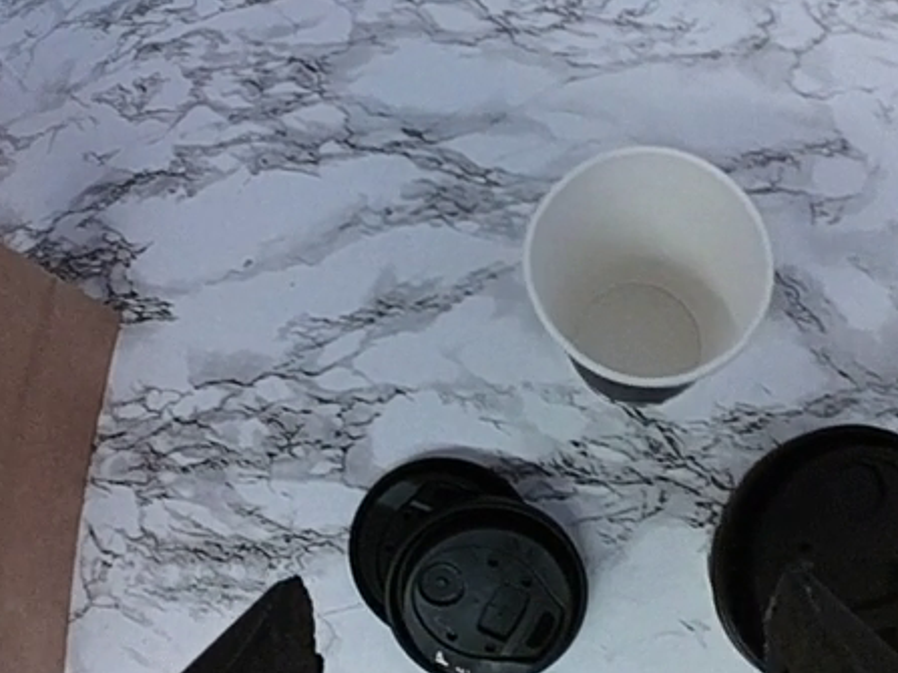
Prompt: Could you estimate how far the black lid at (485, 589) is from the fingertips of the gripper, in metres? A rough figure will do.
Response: About 0.19 metres.

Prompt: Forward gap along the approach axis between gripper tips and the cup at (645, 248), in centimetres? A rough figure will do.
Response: About 22 centimetres.

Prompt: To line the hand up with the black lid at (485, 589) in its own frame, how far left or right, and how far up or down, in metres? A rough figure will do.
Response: Left: 0.02 metres, down: 0.15 metres.

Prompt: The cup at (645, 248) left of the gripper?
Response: No.

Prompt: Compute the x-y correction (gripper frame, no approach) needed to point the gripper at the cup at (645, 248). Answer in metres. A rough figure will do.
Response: Right: 0.05 metres, down: 0.04 metres.

